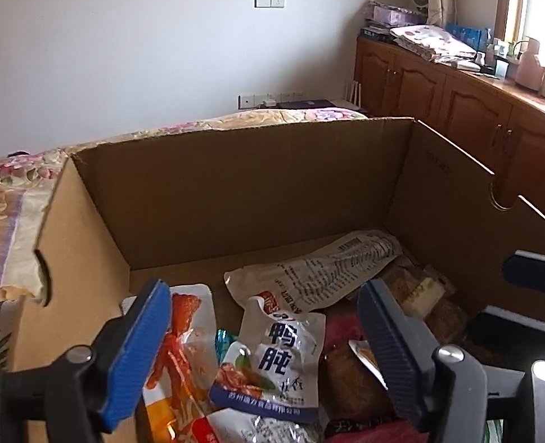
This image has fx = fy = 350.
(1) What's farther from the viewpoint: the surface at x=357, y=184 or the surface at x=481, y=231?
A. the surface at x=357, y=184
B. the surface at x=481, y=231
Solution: A. the surface at x=357, y=184
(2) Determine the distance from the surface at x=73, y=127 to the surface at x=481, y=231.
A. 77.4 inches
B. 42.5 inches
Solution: A. 77.4 inches
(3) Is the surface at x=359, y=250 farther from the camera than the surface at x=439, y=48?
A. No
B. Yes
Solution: A. No
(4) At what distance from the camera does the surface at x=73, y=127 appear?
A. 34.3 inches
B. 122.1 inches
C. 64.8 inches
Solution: C. 64.8 inches
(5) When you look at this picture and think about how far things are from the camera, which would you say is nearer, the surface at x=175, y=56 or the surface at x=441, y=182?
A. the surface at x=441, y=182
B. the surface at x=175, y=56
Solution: A. the surface at x=441, y=182
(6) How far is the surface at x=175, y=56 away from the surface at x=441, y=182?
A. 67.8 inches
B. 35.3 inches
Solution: A. 67.8 inches
